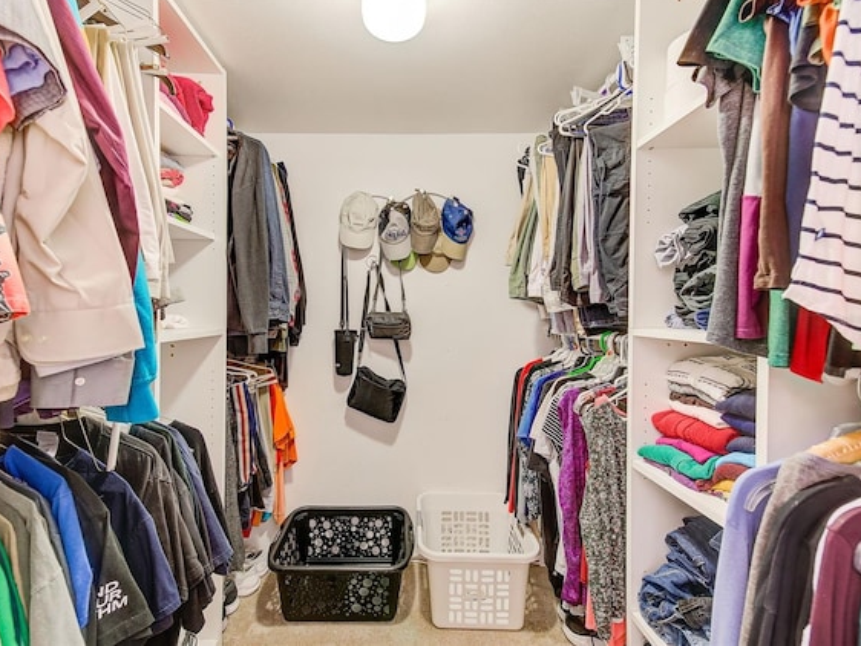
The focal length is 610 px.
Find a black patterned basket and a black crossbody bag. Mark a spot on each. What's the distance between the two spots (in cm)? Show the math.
Black patterned basket: pixel (342, 562), depth ≈ 283.7 cm
Black crossbody bag: pixel (376, 384), depth ≈ 290.1 cm
Gap in the image plane ≈ 83.3 cm
Depth gap = 290.1 - 283.7 = 6.4 cm
Straight-line distance = sqrt(gap in the image plane^2 + depth gap^2) = sqrt(83.3^2 + 6.4^2) = 83.5 cm
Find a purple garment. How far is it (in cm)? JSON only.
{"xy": [572, 493], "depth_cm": 190.9}
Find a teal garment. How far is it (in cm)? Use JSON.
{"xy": [141, 362], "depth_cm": 109.9}
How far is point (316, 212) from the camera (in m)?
3.050
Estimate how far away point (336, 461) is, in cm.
308.0
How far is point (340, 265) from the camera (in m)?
3.039
